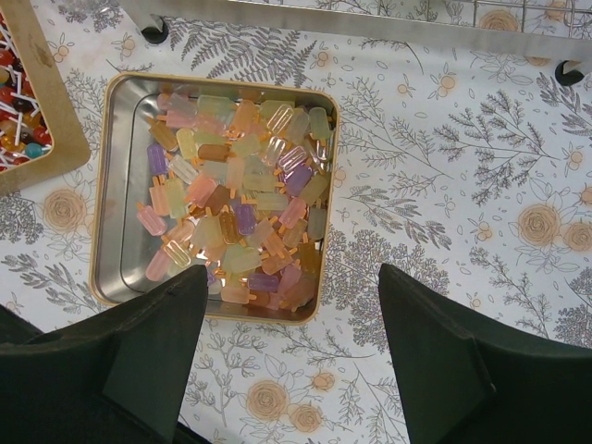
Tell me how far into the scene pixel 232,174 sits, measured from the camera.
31.7 centimeters
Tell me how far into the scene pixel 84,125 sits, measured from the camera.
33.2 centimeters
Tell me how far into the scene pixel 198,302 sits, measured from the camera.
13.6 centimeters
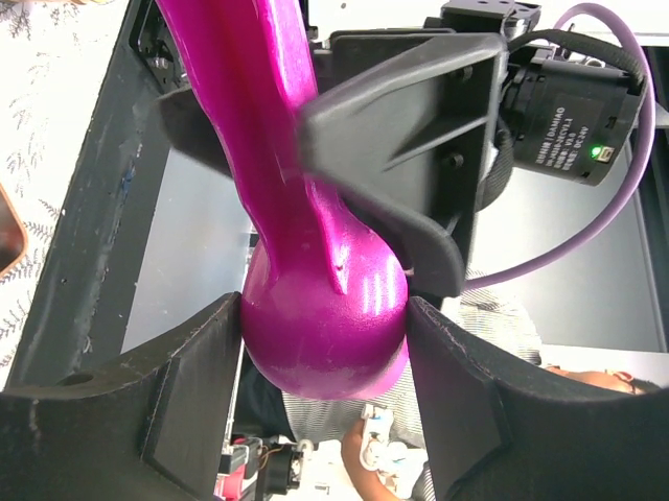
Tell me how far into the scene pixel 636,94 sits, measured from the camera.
18.1 centimeters
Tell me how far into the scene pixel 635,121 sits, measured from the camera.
18.3 centimeters
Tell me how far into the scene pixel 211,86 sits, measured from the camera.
8.7 centimeters
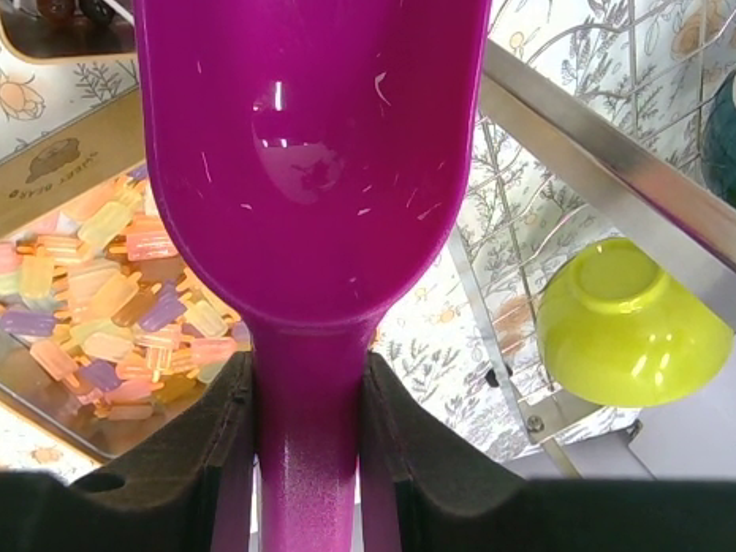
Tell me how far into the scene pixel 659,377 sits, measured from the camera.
35.4 centimeters
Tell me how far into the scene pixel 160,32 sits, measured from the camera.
9.6 centimeters
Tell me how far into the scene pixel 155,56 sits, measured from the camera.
9.7 centimeters
